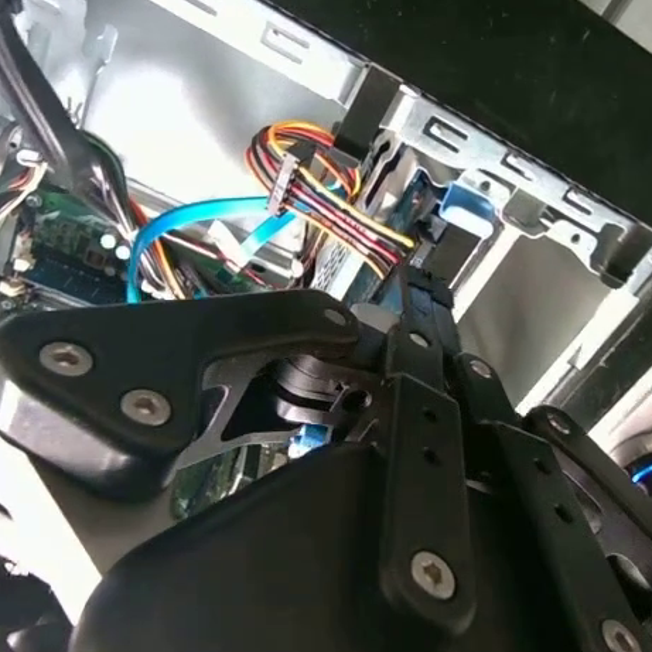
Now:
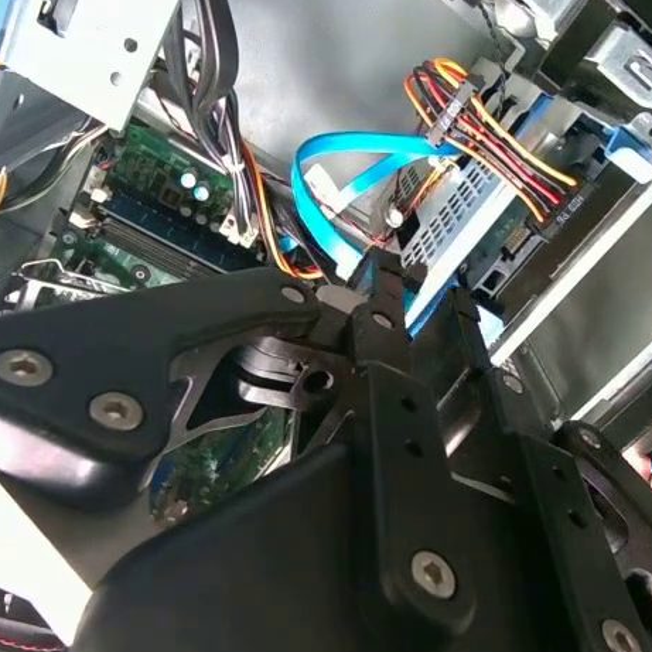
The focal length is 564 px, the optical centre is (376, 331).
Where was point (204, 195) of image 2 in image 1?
[126, 254]
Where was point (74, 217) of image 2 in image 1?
[2, 286]
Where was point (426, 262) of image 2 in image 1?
hidden
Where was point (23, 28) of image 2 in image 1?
out of view
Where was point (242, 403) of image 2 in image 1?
on the gripper
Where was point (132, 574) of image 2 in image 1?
on the gripper
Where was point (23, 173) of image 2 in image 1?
out of view
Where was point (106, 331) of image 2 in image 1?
on the gripper
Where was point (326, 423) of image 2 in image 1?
on the gripper
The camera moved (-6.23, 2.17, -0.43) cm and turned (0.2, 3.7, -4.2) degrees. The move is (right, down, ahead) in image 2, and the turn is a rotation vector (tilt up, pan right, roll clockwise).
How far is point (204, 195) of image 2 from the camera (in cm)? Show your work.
Match in image 1: (126, 254)
Lens distortion: small
With the camera's turn undone = (126, 254) rotated by (-0.2, -3.7, 4.2) degrees = (88, 234)
Parallax in x = 88 - 204 = -116 px
Pixels from centre = 88 - 376 = -288 px
Depth = (focal length * move right - pixels from centre * move ahead) / parallax = (564 * (-6.23) - (-288) * (-0.43)) / (-116) = (-3513.72 - 123.84) / (-116) = -3637.56 / (-116) = 31.4 cm
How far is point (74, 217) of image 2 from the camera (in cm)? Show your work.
Match in image 1: (2, 286)
Lens distortion: small
With the camera's turn undone = (2, 286) rotated by (-0.2, -3.7, 4.2) degrees = (-48, 256)
Parallax in x = -48 - 74 = -122 px
Pixels from centre = -48 - 376 = -424 px
Depth = (focal length * move right - pixels from centre * move ahead) / parallax = (564 * (-6.23) - (-424) * (-0.43)) / (-122) = (-3513.72 - 182.32) / (-122) = -3696.04 / (-122) = 30.3 cm
